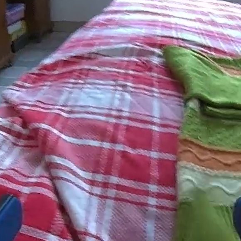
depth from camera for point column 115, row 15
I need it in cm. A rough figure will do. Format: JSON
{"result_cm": 72}
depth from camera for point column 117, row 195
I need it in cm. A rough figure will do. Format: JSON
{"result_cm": 22}
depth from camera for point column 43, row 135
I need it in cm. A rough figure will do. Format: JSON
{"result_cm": 25}
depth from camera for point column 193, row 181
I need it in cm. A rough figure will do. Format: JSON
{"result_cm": 22}
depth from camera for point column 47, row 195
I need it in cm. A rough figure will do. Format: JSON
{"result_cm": 20}
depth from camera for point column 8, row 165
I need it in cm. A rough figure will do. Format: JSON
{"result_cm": 22}
